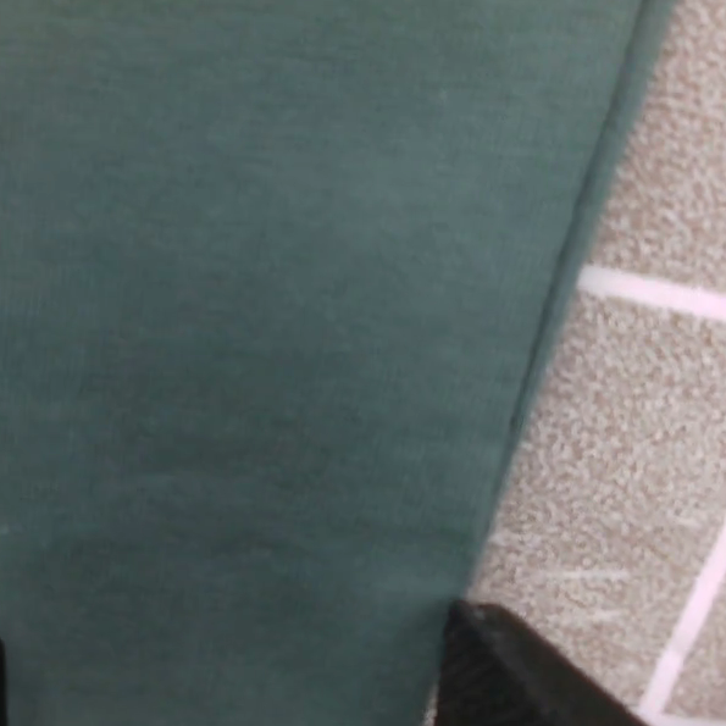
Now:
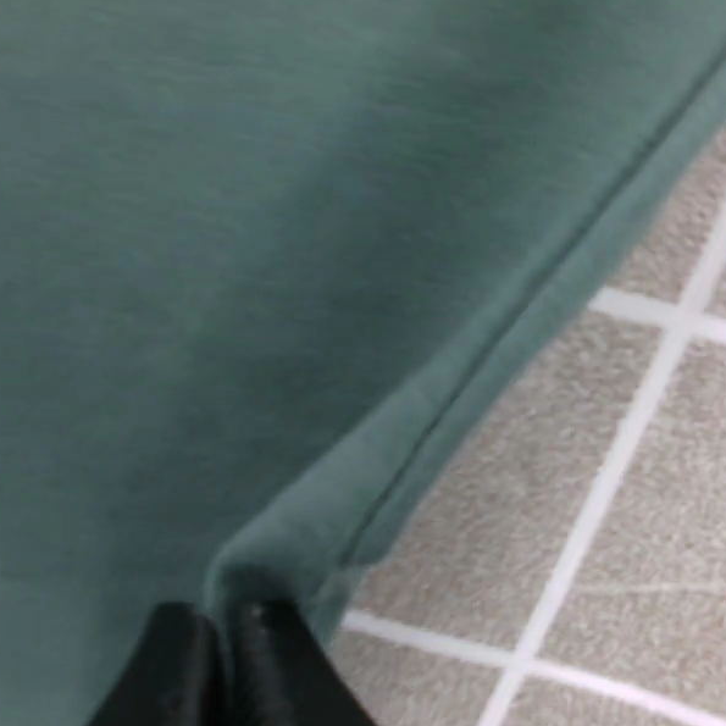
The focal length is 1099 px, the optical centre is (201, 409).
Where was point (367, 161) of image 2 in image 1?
[59, 83]
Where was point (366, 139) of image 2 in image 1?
[53, 57]
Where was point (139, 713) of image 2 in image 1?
on the gripper
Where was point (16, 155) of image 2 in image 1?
out of view
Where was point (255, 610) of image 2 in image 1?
on the gripper
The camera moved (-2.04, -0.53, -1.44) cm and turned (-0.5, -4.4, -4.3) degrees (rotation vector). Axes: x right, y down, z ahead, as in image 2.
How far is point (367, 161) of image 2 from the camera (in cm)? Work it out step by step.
Match in image 1: (59, 83)
Lens distortion: small
With the camera's turn undone = (59, 83) rotated by (0.5, 4.4, 4.3) degrees = (169, 68)
Parallax in x = 169 - 367 = -198 px
Pixels from centre = 169 - 201 = -32 px
Depth = (focal length * move right - pixels from centre * move ahead) / parallax = (1099 * (-2.04) - (-32) * (-1.44)) / (-198) = (-2241.96 - 46.08) / (-198) = -2288.04 / (-198) = 11.6 cm
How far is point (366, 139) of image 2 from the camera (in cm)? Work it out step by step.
Match in image 1: (53, 57)
Lens distortion: small
With the camera's turn undone = (53, 57) rotated by (0.5, 4.4, 4.3) degrees = (165, 42)
Parallax in x = 165 - 366 = -201 px
Pixels from centre = 165 - 201 = -36 px
Depth = (focal length * move right - pixels from centre * move ahead) / parallax = (1099 * (-2.04) - (-36) * (-1.44)) / (-201) = (-2241.96 - 51.84) / (-201) = -2293.8 / (-201) = 11.4 cm
